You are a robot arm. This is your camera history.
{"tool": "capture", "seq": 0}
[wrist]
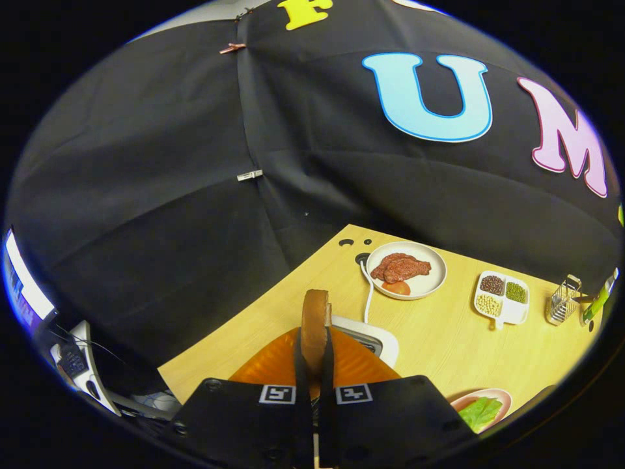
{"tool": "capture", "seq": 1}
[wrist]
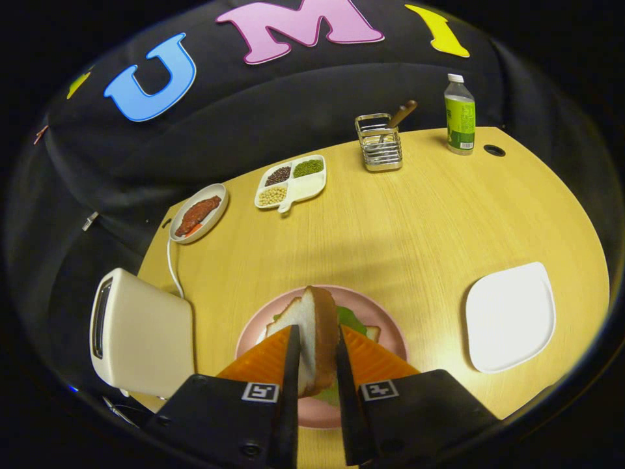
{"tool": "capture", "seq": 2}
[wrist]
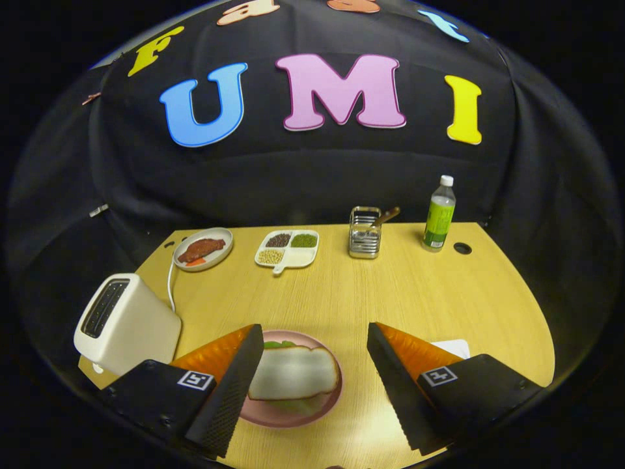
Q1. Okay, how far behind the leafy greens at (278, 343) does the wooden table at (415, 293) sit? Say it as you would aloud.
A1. eighty-two millimetres

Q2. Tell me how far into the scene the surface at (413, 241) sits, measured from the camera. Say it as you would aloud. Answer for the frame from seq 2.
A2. five hundred fifty-three millimetres

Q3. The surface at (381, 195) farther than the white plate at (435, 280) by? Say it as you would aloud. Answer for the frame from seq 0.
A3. one hundred ninety-eight millimetres

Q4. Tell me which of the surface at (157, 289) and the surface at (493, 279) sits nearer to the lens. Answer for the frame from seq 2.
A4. the surface at (493, 279)

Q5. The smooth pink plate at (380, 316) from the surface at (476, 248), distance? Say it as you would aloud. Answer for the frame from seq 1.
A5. one hundred sixty-eight millimetres

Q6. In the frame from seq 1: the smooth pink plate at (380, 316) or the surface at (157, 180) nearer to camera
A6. the smooth pink plate at (380, 316)

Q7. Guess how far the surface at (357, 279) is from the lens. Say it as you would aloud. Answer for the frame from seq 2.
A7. four hundred fifty-two millimetres

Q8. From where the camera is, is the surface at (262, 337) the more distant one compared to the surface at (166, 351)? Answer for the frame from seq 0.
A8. no

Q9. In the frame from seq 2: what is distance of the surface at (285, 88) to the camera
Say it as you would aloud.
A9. four hundred seventy-three millimetres

